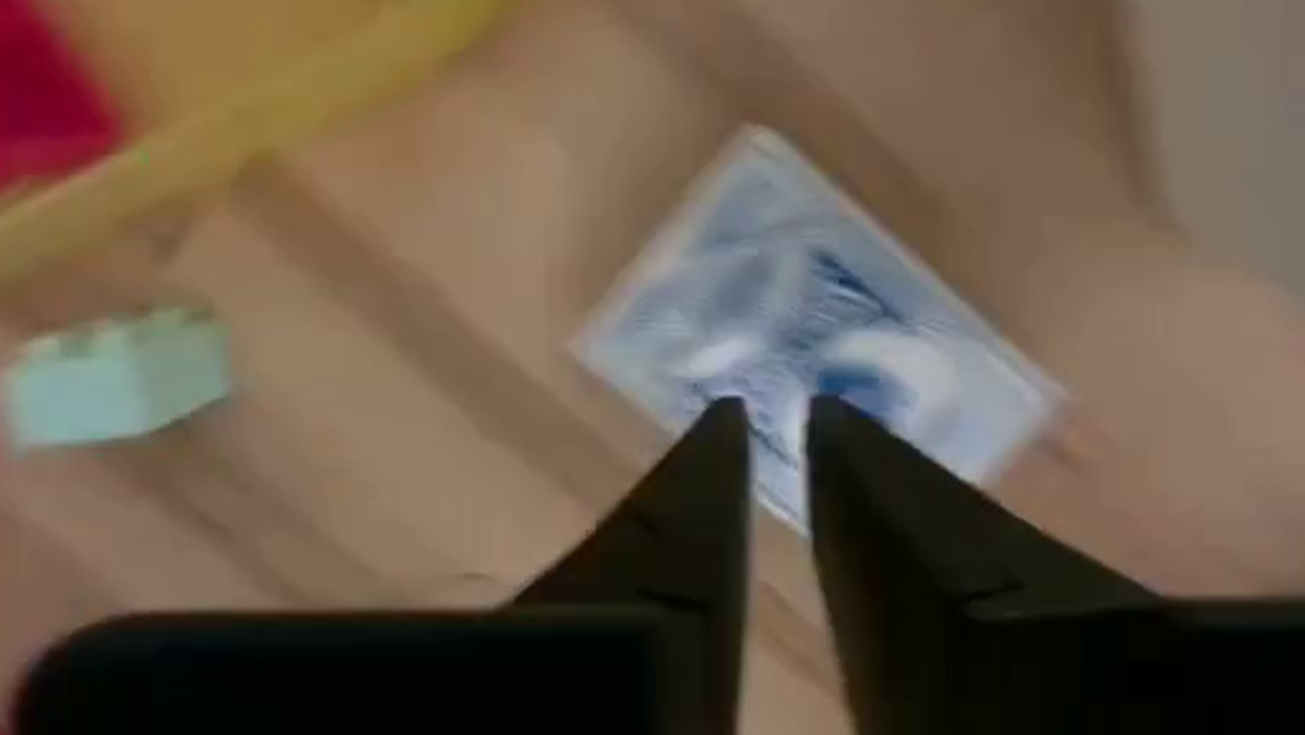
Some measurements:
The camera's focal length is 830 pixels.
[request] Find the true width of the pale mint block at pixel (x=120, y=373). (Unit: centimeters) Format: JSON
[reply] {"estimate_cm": 2.8}
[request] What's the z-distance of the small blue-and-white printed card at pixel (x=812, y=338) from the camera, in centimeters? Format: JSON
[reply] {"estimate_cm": 20.6}
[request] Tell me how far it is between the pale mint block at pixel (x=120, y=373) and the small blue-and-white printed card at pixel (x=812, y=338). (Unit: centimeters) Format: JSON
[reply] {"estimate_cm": 16.4}
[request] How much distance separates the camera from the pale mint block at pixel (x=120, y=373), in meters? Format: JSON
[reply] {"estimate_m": 0.192}
